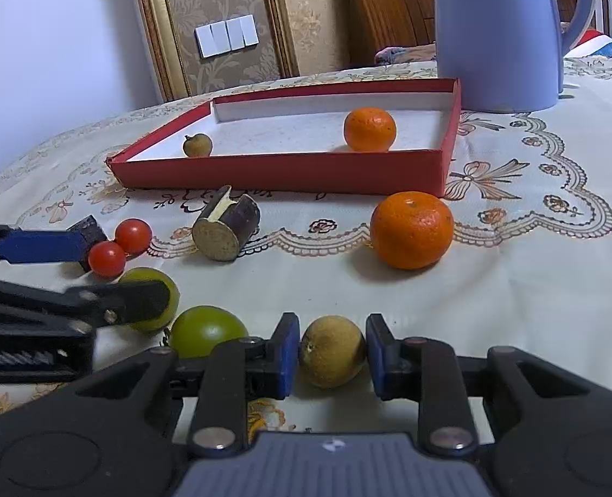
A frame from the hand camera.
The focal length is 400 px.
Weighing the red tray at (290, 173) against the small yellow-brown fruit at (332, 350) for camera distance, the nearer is the small yellow-brown fruit.
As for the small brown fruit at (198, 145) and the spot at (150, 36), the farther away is the spot at (150, 36).
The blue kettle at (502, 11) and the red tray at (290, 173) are 28 centimeters apart.
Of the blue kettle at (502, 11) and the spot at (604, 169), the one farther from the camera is the blue kettle at (502, 11).
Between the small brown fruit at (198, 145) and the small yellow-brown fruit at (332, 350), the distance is 33 centimeters.
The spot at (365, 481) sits 5 centimeters from the camera.
